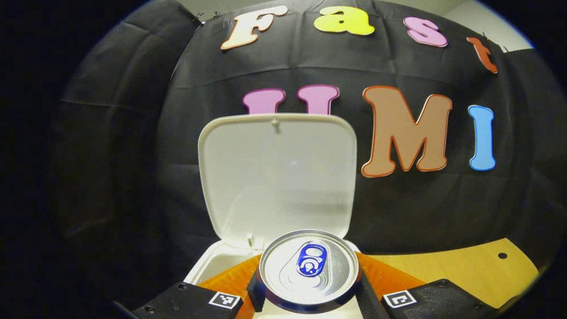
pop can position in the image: (309, 268)
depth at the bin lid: 0.22 metres
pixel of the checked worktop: no checked worktop in view
